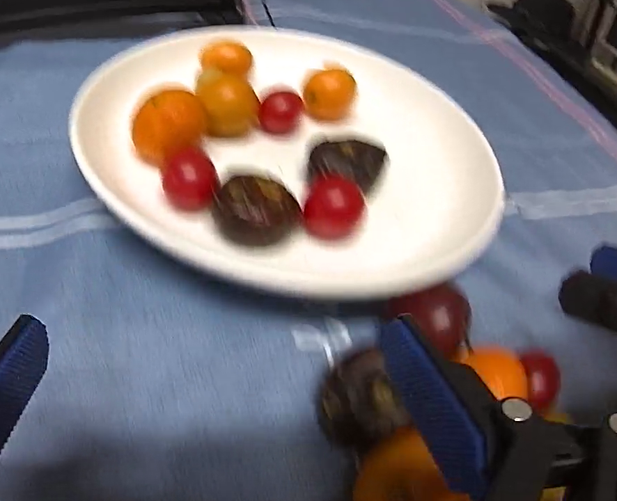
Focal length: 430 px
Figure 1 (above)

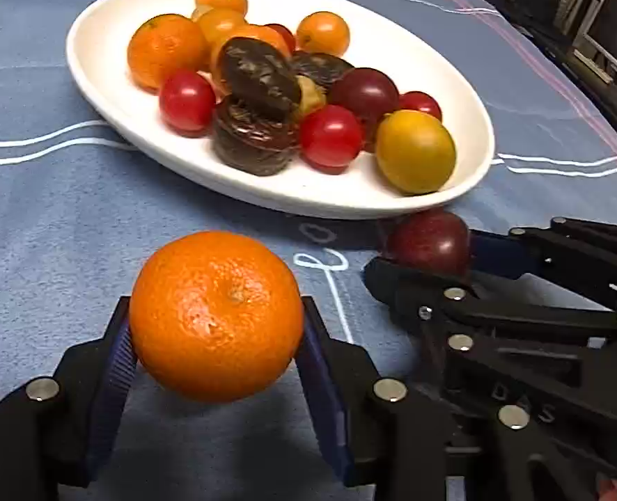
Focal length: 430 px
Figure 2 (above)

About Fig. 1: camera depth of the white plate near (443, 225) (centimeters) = 23.2
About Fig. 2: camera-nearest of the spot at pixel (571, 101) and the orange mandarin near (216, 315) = orange mandarin near (216, 315)
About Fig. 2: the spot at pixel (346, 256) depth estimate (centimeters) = 18.7
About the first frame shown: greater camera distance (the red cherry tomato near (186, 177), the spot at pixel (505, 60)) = spot at pixel (505, 60)
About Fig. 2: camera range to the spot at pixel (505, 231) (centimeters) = 23.6
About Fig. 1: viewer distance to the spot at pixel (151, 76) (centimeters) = 26.1
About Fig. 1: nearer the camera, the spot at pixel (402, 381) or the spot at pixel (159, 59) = spot at pixel (402, 381)
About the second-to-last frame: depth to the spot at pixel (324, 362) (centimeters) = 17.6
